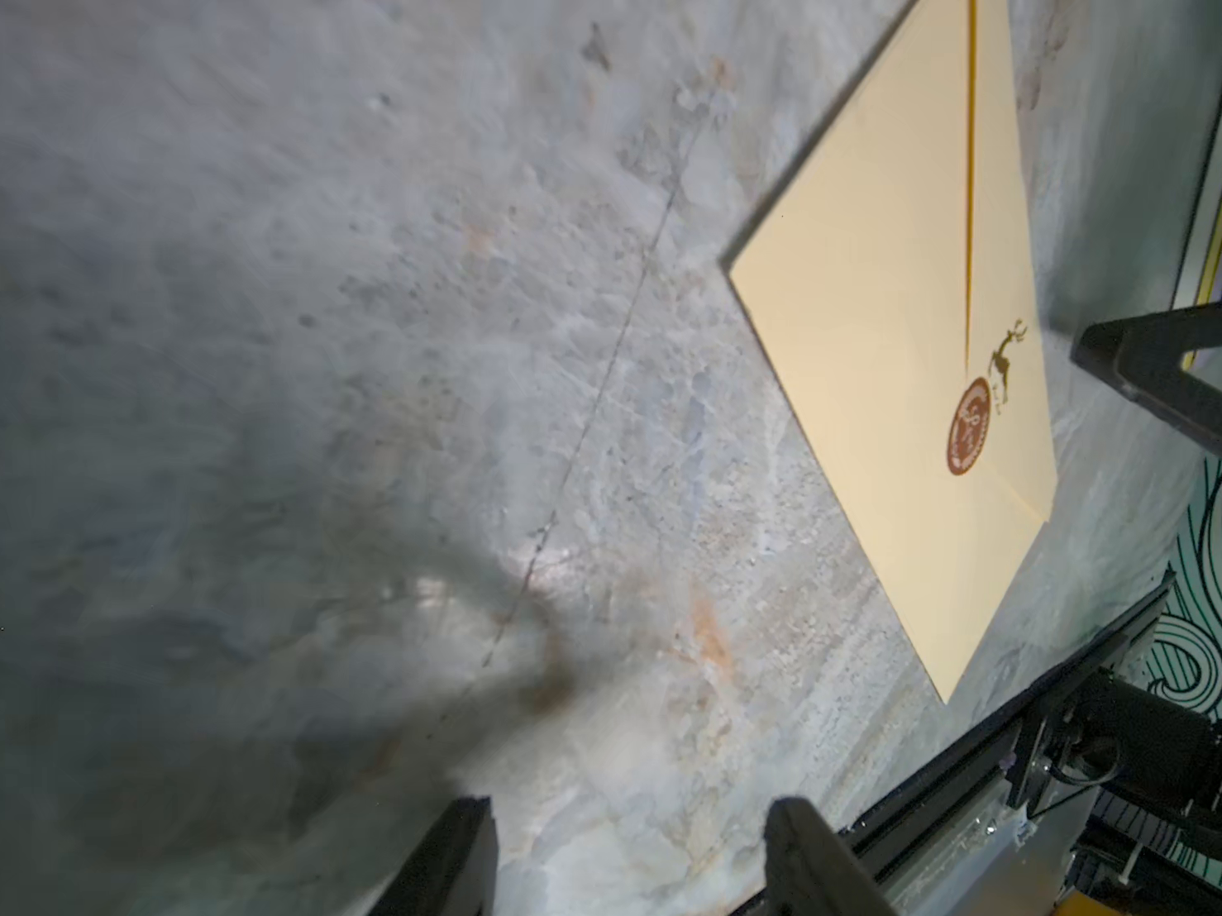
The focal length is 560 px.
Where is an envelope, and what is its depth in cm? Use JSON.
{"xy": [880, 274], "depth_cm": 13.5}
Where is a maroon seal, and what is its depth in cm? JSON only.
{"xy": [973, 415], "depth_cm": 18.6}
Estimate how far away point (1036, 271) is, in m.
0.19
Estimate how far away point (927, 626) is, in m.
0.21
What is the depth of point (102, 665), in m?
0.06
